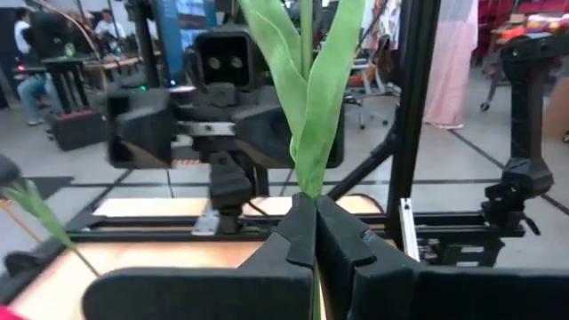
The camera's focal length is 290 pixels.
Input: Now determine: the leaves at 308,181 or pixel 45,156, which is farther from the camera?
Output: pixel 45,156
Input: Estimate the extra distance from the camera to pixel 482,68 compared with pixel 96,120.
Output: approx. 6.1 feet
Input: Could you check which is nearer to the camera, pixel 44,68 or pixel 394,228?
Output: pixel 394,228
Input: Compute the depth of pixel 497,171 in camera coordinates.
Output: approx. 9.0 feet
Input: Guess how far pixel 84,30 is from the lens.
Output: approx. 12.7 feet
